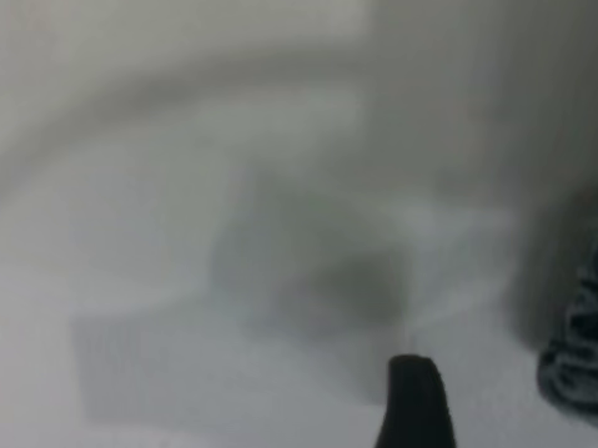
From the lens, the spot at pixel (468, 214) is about 12.0cm away.
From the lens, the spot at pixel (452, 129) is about 11.6cm away.
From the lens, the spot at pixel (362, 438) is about 13.5cm away.
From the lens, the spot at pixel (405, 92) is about 11.4cm away.
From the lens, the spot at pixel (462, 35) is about 11.1cm away.
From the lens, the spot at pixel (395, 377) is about 11.6cm away.
